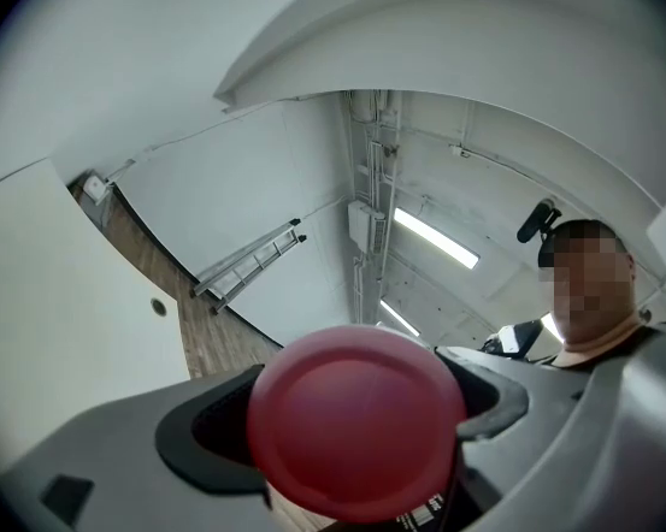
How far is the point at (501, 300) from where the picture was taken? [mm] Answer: The depth is 2122 mm.
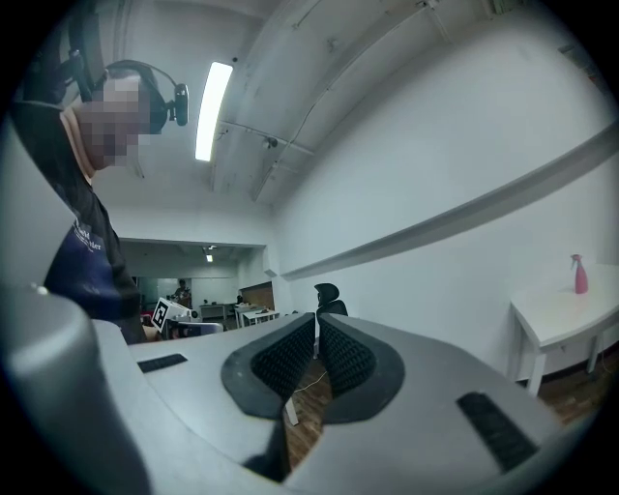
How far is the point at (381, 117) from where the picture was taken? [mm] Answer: The depth is 1120 mm.
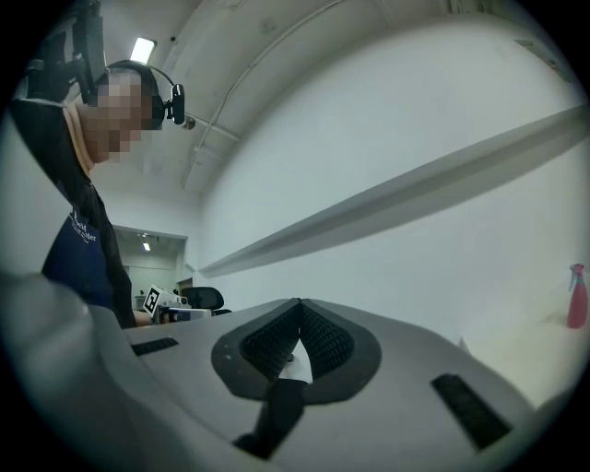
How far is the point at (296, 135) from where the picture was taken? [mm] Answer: The depth is 876 mm.
